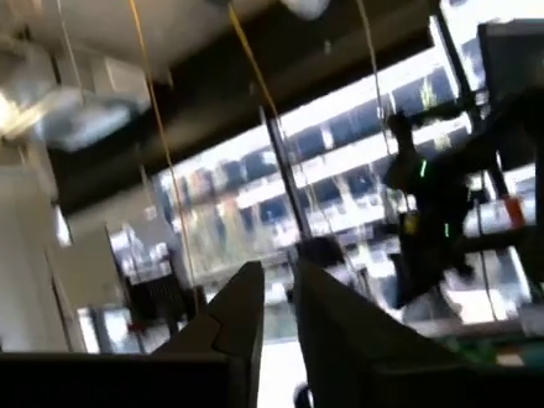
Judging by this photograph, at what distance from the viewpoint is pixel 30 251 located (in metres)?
4.503

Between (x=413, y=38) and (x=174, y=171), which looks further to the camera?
(x=174, y=171)

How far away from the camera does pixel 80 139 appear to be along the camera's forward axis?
4.202m

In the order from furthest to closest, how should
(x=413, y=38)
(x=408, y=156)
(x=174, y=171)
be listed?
1. (x=174, y=171)
2. (x=413, y=38)
3. (x=408, y=156)

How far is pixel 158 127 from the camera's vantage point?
4.043 m

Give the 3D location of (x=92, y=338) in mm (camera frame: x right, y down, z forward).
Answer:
(-2125, 1585, 4488)

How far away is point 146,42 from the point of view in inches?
130.32

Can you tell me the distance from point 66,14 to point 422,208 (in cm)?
297.9

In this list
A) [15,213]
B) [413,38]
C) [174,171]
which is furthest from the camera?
[15,213]

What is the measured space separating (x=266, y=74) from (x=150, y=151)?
1476mm

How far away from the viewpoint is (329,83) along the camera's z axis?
336.7cm

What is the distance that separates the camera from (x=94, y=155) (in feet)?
14.407

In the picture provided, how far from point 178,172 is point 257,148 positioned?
913 mm

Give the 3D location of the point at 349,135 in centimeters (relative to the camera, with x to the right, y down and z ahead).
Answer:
(64.5, -58.1, 349.9)

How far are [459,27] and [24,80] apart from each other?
3.323 metres

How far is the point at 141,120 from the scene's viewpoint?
4.108 metres

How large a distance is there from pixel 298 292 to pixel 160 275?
8.670 ft

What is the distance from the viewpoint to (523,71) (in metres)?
1.080

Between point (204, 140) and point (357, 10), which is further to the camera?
point (204, 140)

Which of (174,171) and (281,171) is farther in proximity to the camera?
(174,171)

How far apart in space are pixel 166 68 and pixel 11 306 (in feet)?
10.284

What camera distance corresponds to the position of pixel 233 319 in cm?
7.0

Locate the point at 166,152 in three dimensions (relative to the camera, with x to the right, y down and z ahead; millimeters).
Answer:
(-1085, -523, 4016)
